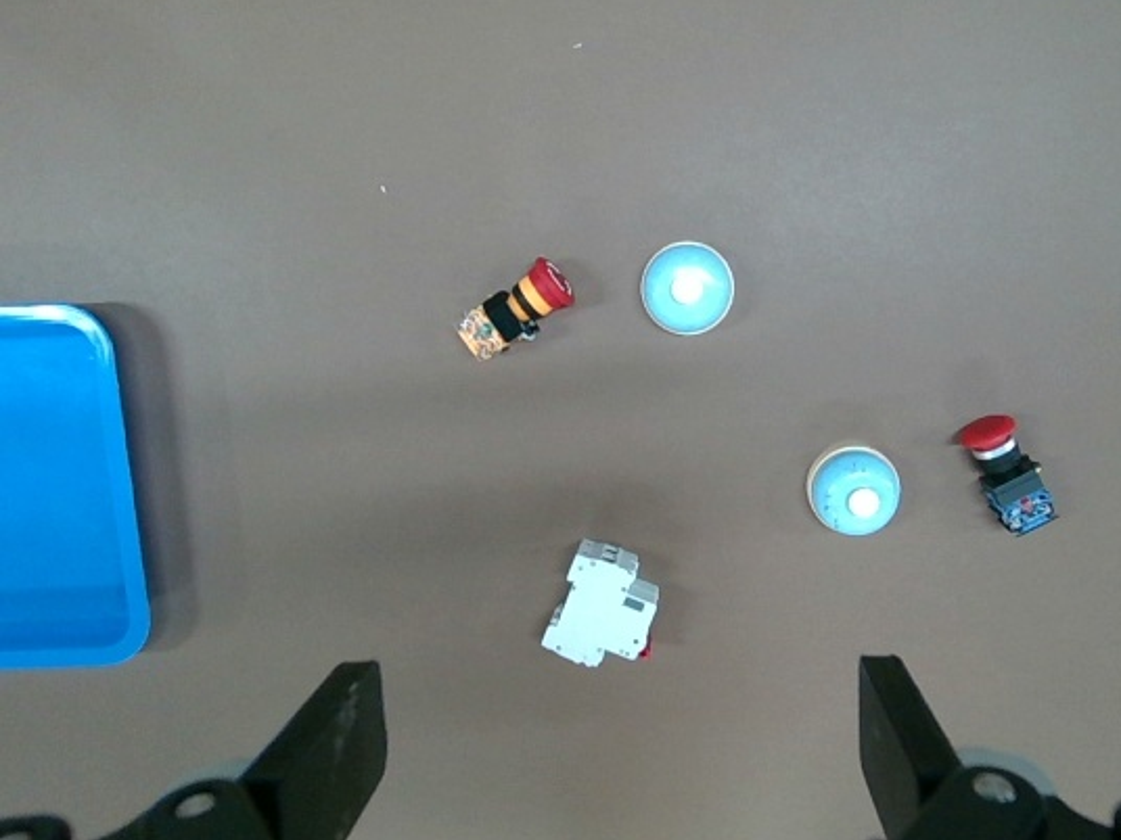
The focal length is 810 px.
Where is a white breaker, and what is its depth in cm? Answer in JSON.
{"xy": [607, 615], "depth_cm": 56.0}
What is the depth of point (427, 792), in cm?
62.1
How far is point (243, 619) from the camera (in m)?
0.607
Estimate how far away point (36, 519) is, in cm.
59.9
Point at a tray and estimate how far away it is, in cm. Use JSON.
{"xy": [72, 558], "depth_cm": 60.3}
